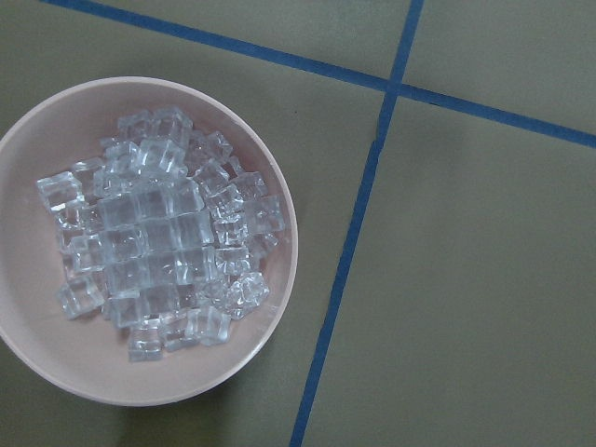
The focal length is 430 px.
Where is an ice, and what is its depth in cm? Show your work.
Pixel: (59, 190)
Endpoints: (55, 175), (65, 205)
Size in pixels = √((65 − 55)² + (205 − 175)²) = 32 px
Physical size ≈ 2.2 cm
Distance = focal length × physical size ÷ size in pixels = 430 × 2.2 ÷ 32 = 29.6 cm
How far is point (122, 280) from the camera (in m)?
0.302
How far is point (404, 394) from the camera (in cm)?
36.2
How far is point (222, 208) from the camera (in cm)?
30.0
